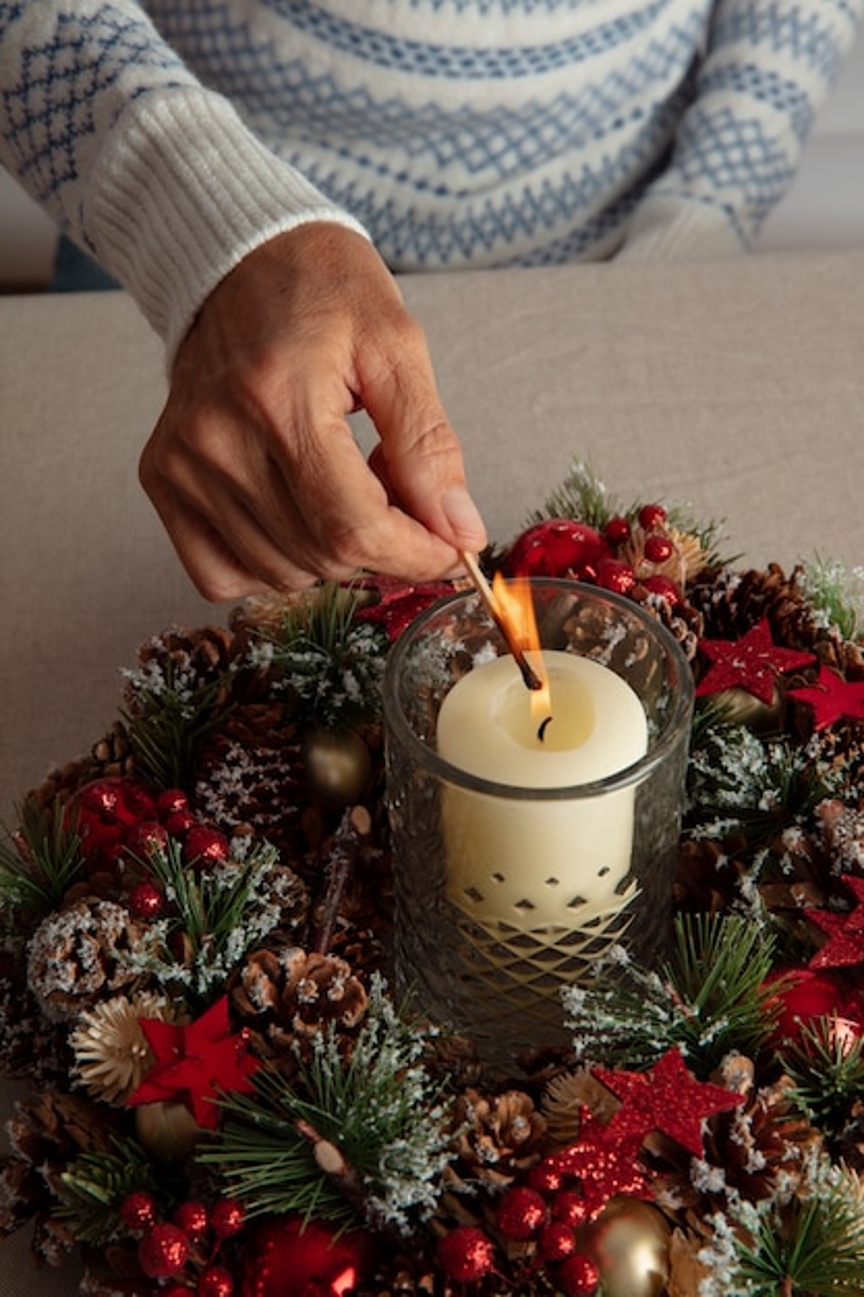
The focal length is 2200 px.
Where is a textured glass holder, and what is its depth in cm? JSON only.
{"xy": [525, 842], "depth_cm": 70.2}
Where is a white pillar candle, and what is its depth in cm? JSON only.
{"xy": [527, 829], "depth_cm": 69.7}
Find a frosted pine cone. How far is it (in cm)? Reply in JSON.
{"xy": [81, 956], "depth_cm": 73.2}
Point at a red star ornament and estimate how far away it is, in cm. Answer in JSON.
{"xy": [666, 1101], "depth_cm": 67.8}
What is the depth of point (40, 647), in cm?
95.1
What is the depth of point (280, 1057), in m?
0.712
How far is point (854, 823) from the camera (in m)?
0.749
